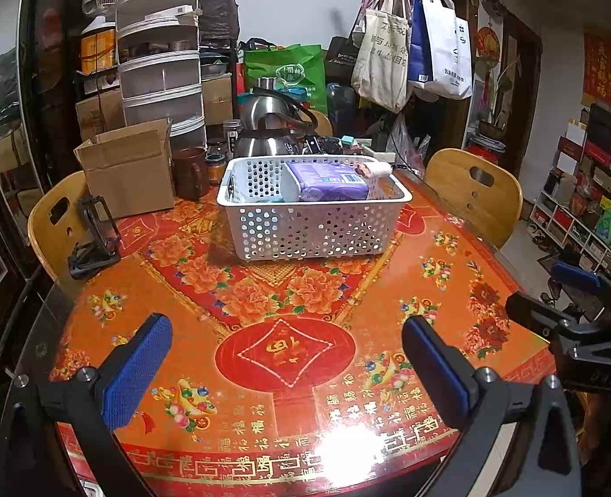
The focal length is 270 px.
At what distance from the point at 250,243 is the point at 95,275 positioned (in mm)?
311

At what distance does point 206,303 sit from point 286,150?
1.274ft

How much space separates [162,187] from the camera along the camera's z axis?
0.540 m

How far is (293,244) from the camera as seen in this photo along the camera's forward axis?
0.423 meters

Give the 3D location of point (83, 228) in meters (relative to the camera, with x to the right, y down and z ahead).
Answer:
(-0.615, -0.047, 0.568)

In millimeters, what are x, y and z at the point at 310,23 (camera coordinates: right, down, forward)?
(52, -1259, 1142)

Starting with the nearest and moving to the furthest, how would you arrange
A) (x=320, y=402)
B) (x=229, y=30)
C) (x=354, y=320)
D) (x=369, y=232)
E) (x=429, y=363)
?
(x=429, y=363), (x=320, y=402), (x=354, y=320), (x=369, y=232), (x=229, y=30)

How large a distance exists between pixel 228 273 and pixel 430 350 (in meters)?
0.382

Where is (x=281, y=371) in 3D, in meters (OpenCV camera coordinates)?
(-0.027, 0.149, 0.303)

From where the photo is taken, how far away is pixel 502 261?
1.566ft

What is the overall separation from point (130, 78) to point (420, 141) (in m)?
1.057

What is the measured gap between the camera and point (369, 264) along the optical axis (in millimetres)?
463

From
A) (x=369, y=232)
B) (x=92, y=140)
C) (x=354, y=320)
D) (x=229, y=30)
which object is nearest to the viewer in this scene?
(x=354, y=320)

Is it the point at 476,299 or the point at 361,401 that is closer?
the point at 361,401

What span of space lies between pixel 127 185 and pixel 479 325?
738 millimetres

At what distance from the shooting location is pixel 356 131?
1225 millimetres

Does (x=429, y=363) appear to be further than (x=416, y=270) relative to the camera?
No

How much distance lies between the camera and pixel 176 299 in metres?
0.378

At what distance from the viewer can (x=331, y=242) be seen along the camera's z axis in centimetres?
43.2

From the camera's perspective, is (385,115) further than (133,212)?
Yes

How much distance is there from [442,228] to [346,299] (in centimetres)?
32.4

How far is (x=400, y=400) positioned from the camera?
27.3 centimetres

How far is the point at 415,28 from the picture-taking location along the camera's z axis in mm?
661
